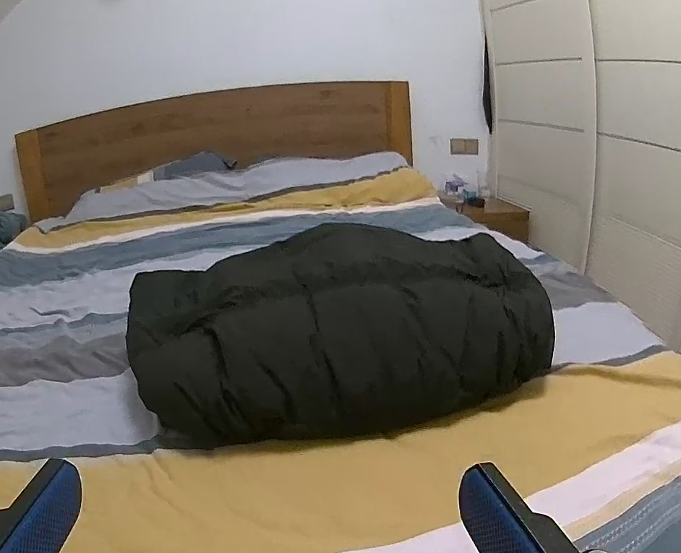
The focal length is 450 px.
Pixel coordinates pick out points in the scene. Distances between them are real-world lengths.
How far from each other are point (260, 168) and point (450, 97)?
1.02 meters

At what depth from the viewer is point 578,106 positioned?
4.926 feet

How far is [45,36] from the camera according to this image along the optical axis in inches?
58.46

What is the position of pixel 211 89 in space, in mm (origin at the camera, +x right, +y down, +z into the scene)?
(-527, -827, 1776)

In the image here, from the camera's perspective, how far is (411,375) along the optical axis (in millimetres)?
471

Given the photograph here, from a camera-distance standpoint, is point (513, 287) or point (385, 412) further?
point (513, 287)

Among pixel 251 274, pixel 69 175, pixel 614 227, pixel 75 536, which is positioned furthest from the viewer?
pixel 69 175

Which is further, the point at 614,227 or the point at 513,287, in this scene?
the point at 614,227

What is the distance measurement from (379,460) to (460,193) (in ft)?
5.94

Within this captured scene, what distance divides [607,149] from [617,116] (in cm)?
14.0

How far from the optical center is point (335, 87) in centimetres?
188.6

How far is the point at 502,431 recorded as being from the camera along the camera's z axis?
1.569 ft

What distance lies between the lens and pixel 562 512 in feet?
1.17

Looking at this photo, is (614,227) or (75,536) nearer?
(75,536)

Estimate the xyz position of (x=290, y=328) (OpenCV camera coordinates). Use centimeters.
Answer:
(-5.2, 5.5, 47.3)

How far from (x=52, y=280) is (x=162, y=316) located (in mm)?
704

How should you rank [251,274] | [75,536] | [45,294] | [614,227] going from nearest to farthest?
[75,536], [251,274], [45,294], [614,227]

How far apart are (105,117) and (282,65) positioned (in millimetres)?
803

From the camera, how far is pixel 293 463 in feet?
1.44

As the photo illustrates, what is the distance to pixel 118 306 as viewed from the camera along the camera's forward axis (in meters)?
0.84

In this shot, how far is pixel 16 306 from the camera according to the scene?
85.6cm

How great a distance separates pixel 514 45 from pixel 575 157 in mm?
630

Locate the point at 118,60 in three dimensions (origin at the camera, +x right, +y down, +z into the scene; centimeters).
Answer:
(-91.2, -98.5, 162.6)
